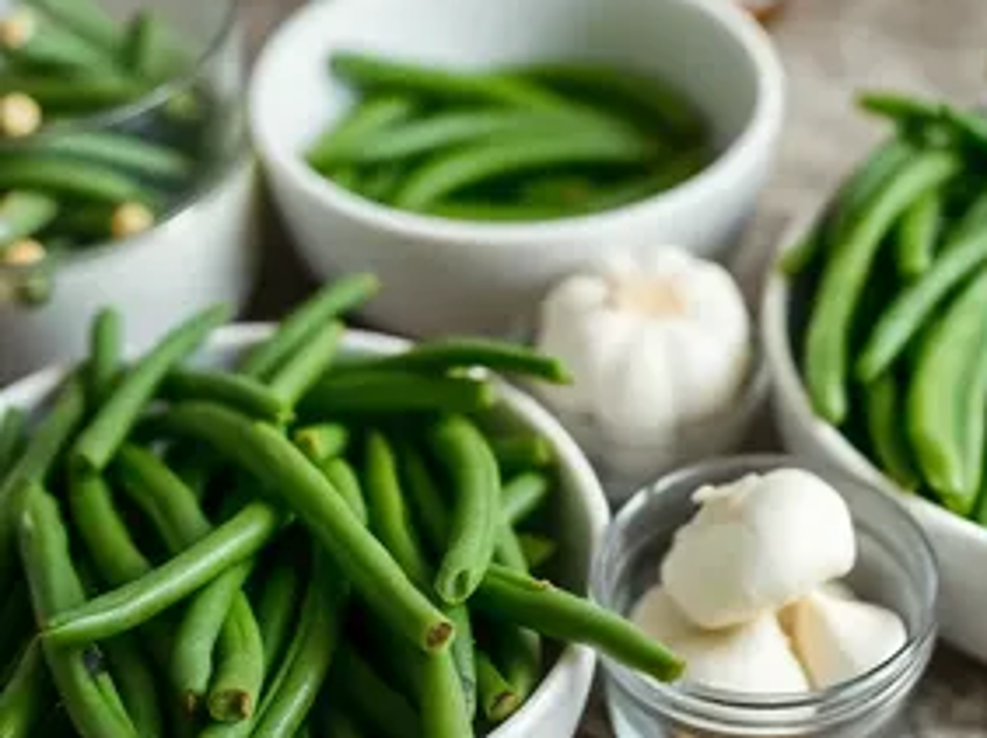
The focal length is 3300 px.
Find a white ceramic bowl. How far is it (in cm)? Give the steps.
Position in the image: (481, 40)
Opposite edges: (264, 166), (782, 75)
Size in pixels = √((782 − 264)² + (166 − 75)²) = 526 px
Actual size ≈ 14.6 cm
Distance = focal length × actual size / size in pixels = 3300 × 14.6 / 526 = 91.6 cm
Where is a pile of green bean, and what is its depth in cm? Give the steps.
Position in the image: (509, 138)
Opposite edges: (320, 138), (708, 141)
Size in pixels = √((708 − 320)² + (141 − 138)²) = 388 px
Actual size ≈ 10.7 cm
Distance = focal length × actual size / size in pixels = 3300 × 10.7 / 388 = 91.0 cm
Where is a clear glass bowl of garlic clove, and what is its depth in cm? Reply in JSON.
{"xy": [764, 624], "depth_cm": 77.6}
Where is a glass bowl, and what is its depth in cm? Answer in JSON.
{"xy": [778, 725], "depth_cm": 76.3}
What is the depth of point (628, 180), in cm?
91.7
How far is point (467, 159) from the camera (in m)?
0.897
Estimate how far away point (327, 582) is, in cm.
76.2
